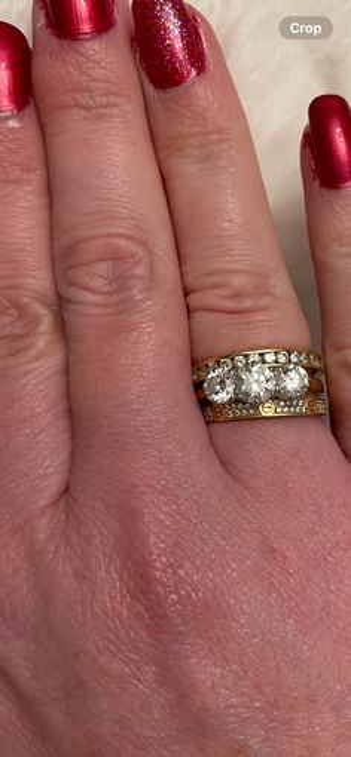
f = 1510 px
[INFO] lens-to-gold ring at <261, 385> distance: 24.3 centimeters
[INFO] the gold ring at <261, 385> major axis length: 2.1 centimeters
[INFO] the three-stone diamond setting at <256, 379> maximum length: 1.7 centimeters
